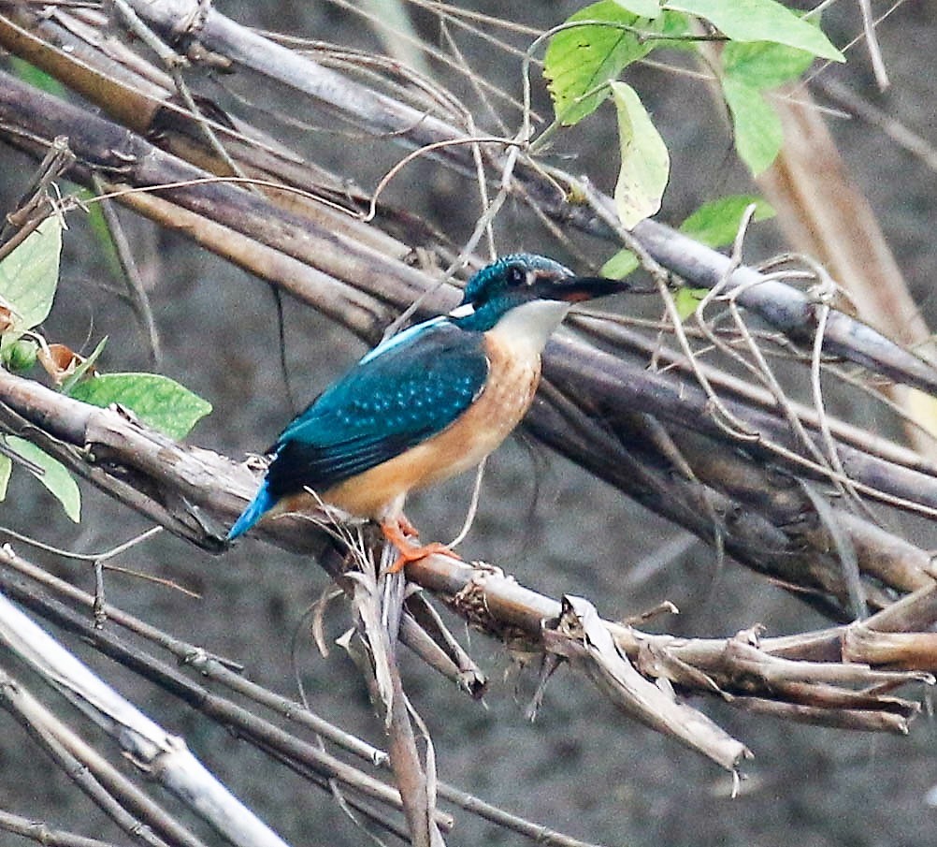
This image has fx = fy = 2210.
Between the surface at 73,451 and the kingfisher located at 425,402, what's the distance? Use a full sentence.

Taking depth into account, the surface at 73,451 and the kingfisher located at 425,402 are 0.141 m apart.

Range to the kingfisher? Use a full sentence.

By my estimate, the kingfisher is 0.685 m from the camera.

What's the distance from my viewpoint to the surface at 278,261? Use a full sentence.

The distance between the lens and the surface at 278,261 is 0.637 m.

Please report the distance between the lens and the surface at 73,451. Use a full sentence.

Relative to the camera, the surface at 73,451 sits at a depth of 0.576 m.

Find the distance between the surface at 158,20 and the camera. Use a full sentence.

The range from the camera to the surface at 158,20 is 0.624 m.

